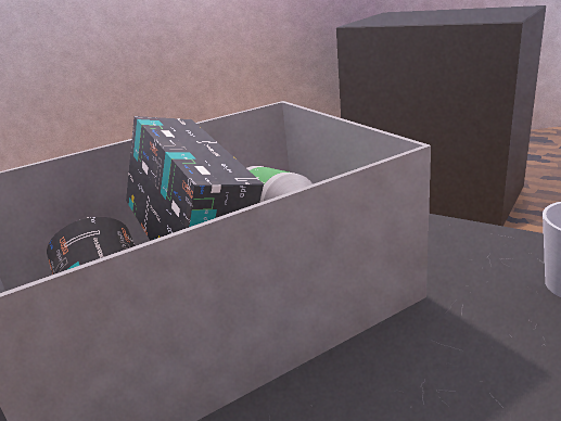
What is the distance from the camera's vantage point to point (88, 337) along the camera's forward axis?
33.4 cm

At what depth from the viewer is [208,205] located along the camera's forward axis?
0.394 metres

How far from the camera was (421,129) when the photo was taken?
203.7cm

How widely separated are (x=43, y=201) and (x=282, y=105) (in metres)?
0.308

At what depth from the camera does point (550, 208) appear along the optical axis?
1.646 ft

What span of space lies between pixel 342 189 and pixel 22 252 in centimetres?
36.3

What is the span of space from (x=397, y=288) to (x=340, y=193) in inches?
5.52

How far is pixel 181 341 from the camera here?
0.374 m

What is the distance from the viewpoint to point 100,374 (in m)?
0.348

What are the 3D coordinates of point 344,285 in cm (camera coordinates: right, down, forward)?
(5.9, 6.9, 44.8)

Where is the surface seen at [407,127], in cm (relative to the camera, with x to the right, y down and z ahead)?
(53.6, -35.0, 206.8)

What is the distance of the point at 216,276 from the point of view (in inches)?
14.60

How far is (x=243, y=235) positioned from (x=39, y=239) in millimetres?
294

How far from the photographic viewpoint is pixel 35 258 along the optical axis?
551mm

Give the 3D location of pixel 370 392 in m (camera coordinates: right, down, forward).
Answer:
(0.076, 0.154, 0.414)

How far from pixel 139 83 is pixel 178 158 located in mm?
2572

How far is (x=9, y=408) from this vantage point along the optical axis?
0.321m

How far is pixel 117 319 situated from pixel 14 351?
0.063 metres
